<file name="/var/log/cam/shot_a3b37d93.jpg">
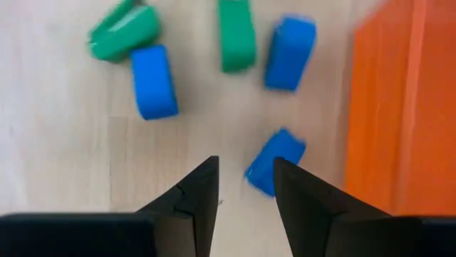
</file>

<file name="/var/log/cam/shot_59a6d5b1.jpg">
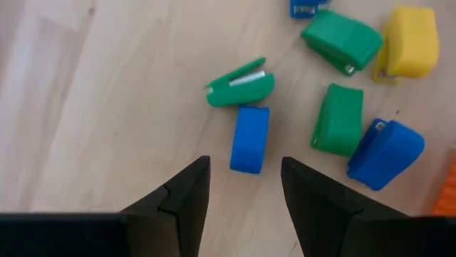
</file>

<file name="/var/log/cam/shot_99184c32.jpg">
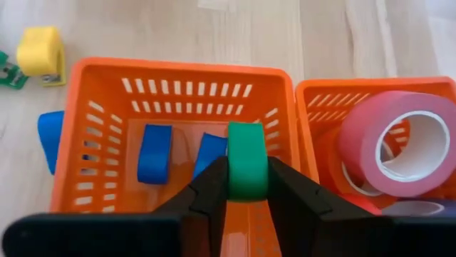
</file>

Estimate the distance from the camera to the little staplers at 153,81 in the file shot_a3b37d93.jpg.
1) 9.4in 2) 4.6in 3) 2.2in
2)

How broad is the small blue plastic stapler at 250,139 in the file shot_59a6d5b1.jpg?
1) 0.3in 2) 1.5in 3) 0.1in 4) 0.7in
4)

